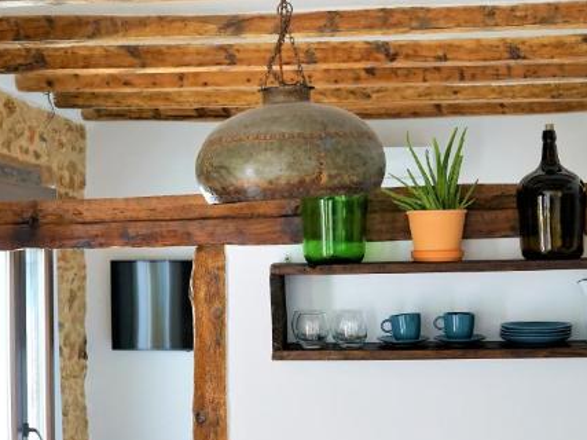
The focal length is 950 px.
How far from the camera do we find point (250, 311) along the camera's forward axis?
106 inches

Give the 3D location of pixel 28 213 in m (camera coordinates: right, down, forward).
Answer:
(-0.78, -0.02, 2.75)

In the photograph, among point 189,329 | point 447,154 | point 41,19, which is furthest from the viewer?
point 189,329

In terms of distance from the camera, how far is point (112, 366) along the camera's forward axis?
5627mm

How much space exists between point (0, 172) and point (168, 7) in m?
1.36

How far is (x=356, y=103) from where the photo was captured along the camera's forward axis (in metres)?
4.98

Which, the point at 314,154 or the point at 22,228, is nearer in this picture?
the point at 314,154

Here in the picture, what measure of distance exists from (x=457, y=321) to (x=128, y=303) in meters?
3.40

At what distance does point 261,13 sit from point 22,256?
2066 mm

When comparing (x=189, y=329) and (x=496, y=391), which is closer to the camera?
(x=496, y=391)

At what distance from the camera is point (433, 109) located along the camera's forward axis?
17.6ft

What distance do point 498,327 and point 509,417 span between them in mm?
252

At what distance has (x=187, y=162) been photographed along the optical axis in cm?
558

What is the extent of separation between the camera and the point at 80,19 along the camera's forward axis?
3378 mm

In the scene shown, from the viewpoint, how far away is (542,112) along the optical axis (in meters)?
5.48

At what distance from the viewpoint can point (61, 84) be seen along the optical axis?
14.2ft

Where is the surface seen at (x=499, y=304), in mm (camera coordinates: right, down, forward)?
(568, 234, 2636)

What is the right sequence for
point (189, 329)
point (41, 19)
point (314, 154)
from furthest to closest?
point (189, 329), point (41, 19), point (314, 154)

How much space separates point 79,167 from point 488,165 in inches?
94.4

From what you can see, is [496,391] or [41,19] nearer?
[496,391]

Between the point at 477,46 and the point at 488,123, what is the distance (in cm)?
181

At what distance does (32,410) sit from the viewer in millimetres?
4877

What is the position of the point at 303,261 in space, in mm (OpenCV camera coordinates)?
(25, 115, 2590)
